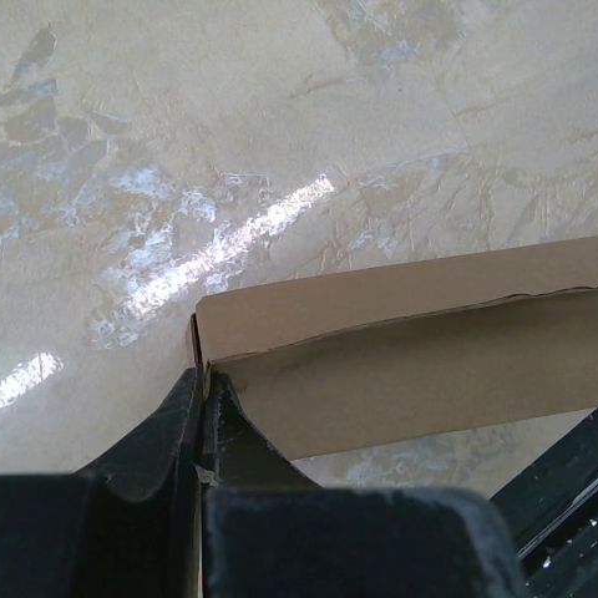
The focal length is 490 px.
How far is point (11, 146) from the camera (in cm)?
24.7
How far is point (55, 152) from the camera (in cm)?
24.9
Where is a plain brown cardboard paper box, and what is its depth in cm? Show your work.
Position in the image: (374, 355)
Endpoints: (403, 265), (430, 432)
Size in the image = sqrt((430 - 403)**2 + (432 - 265)**2) = 169 px
Physical size ~ 5.8 cm
Depth = focal length * physical size / size in the image = 490 * 5.8 / 169 = 16.8 cm
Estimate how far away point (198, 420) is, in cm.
10.5
